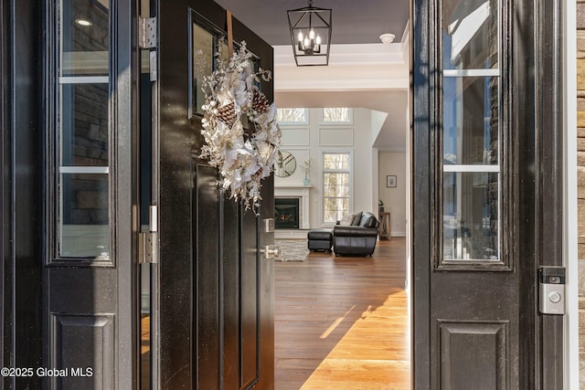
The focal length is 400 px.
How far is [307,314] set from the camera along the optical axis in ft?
14.0

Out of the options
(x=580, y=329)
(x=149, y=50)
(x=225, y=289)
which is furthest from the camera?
(x=225, y=289)

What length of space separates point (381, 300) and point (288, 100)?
2.74m

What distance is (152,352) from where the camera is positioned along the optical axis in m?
1.58

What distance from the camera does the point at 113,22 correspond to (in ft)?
5.09

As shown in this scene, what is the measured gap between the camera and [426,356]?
1.45 meters

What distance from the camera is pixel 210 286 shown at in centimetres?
191

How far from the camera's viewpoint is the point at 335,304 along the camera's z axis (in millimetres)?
4652

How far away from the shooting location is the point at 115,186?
61.5 inches

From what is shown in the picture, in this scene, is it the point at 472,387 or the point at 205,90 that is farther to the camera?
the point at 205,90

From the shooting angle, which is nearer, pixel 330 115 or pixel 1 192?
pixel 1 192

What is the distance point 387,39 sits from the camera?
4164 millimetres

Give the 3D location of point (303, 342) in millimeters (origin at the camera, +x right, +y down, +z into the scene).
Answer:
(91, 1287, 3496)

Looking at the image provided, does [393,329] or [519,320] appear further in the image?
[393,329]

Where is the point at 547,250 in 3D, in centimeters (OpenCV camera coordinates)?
(85, 19, 134)

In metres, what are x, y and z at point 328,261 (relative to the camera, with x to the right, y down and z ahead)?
(0.68, 1.26, 7.62)

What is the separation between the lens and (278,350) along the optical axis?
131 inches

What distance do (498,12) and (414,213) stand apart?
31.3 inches

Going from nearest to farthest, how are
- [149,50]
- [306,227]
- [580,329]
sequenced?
1. [580,329]
2. [149,50]
3. [306,227]

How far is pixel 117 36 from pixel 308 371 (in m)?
2.50

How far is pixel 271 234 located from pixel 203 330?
755 millimetres

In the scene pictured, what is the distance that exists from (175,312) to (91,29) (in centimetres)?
120

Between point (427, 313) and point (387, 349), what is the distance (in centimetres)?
209
